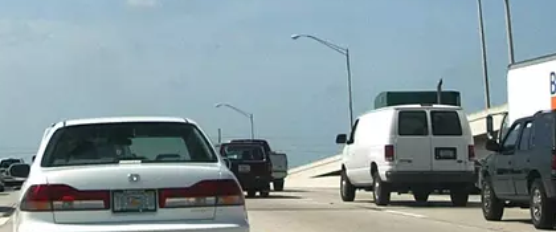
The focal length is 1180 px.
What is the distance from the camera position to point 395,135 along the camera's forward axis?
1050 inches

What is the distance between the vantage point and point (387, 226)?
19.5 metres

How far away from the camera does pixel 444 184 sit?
27.1 meters

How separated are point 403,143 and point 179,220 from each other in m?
18.0

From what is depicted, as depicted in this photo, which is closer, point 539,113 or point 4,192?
point 539,113

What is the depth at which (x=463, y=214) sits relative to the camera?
23.4 metres

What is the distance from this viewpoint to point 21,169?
36.1ft

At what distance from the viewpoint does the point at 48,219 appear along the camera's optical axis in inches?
351

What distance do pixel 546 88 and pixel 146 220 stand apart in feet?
61.7

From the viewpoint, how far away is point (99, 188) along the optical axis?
895cm

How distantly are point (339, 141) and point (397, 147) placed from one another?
4.75m

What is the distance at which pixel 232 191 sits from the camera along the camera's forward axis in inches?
364

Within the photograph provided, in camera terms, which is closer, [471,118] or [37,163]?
[37,163]

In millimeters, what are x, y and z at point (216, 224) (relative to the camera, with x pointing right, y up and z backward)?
(-474, -834, -9072)

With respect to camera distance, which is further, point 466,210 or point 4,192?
point 4,192

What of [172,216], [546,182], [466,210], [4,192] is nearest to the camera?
[172,216]

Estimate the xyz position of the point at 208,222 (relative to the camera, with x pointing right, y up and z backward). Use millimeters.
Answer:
(-536, -816, -9091)

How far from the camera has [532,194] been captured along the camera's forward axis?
1830cm

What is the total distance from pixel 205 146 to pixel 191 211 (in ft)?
3.26

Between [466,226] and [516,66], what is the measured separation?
393 inches

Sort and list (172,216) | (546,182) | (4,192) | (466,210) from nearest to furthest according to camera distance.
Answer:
(172,216) < (546,182) < (466,210) < (4,192)

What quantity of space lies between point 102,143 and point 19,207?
1.01 metres

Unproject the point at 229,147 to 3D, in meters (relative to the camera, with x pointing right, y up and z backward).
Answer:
(-1.50, -0.98, -36.58)
